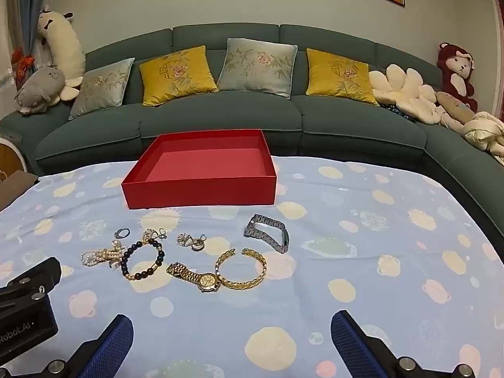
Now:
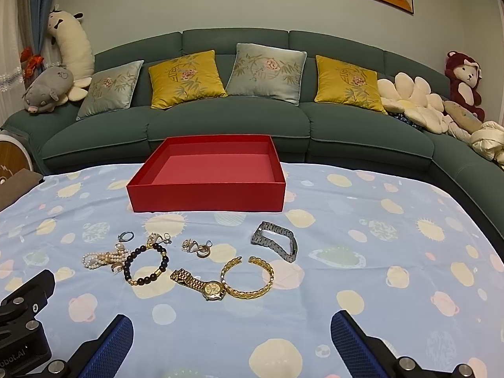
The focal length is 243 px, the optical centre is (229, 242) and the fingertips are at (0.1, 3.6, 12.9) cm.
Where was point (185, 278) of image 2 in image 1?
[180, 271]
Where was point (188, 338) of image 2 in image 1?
[185, 329]
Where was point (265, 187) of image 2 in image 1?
[257, 180]
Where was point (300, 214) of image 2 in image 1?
[292, 206]
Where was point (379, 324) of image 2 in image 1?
[371, 313]
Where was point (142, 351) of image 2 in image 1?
[141, 343]
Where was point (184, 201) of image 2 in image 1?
[177, 196]
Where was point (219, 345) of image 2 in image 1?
[215, 334]
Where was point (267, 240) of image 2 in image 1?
[259, 233]
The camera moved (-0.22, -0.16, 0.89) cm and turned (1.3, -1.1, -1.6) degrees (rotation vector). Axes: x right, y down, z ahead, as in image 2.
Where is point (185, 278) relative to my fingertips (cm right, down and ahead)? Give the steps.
Match in image 1: (180, 271)
Lens distortion: small
Corrected for the turn = (180, 271) rotated by (-1.3, 1.1, 1.6) degrees = (184, 275)
Disparity in y = 275 - 278 = -3 px, too small to triangulate
Depth by eye ≈ 26.0 cm
Right of the camera ≈ -4.9 cm
Down from the camera ≈ 3.8 cm
From the fingertips = (right, down, depth) - fingertips = (-4.9, 3.8, 26.0) - (0.1, 3.6, 12.9) = (-5.0, 0.2, 13.1) cm
Between the fingers? no
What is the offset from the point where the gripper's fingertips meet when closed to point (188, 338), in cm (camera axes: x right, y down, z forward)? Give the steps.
Match in image 1: (185, 329)
Lens distortion: small
Corrected for the turn = (185, 329) rotated by (-1.3, 1.1, 1.6) degrees = (187, 334)
Disparity in y = 334 - 338 = -4 px, too small to triangulate
Depth by eye ≈ 21.4 cm
Right of the camera ≈ -3.9 cm
Down from the camera ≈ 9.0 cm
From the fingertips = (right, down, depth) - fingertips = (-3.9, 9.0, 21.4) - (0.1, 3.6, 12.9) = (-4.0, 5.4, 8.5) cm
Between the fingers? no
